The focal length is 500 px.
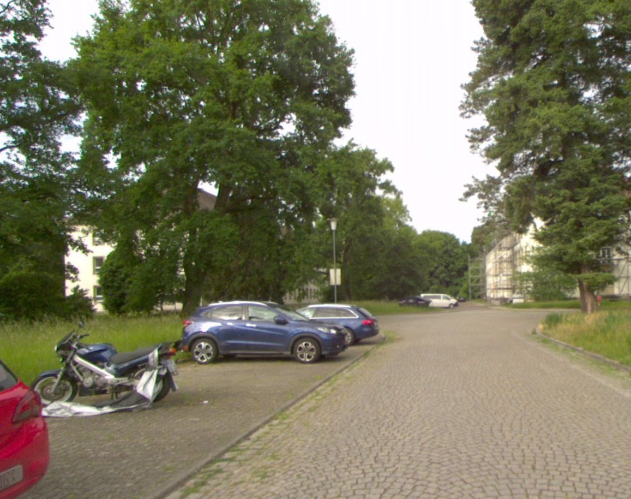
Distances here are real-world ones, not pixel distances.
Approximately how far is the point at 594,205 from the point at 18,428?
23.8 m

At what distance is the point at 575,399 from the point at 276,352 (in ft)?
25.2

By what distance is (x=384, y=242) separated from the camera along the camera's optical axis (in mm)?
69120

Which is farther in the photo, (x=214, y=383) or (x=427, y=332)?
(x=427, y=332)

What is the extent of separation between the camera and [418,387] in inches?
342

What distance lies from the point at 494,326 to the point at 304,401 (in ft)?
60.5

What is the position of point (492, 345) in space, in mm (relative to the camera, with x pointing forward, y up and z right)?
(15586, -3195, 5979)

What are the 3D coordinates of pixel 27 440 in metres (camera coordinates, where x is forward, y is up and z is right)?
(4.22, -1.44, -2.05)

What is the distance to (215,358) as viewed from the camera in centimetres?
1329

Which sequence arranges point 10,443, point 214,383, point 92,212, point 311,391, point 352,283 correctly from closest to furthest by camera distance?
point 10,443 < point 311,391 < point 214,383 < point 92,212 < point 352,283

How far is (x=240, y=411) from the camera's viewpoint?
814cm

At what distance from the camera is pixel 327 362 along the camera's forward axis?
1377 centimetres

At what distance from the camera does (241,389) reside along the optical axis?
10169 millimetres

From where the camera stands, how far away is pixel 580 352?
40.8 ft

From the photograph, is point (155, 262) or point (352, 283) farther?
point (352, 283)

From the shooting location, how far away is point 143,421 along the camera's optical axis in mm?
7926

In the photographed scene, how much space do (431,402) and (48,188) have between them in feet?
74.6

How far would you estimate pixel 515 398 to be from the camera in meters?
7.36

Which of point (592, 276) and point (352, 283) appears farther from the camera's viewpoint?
point (352, 283)

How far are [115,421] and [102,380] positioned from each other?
0.68m

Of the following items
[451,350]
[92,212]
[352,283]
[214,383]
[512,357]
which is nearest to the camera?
[214,383]

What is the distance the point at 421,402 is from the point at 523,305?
46.4 m

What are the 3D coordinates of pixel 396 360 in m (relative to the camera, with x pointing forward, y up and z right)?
(13.16, -2.99, 2.25)
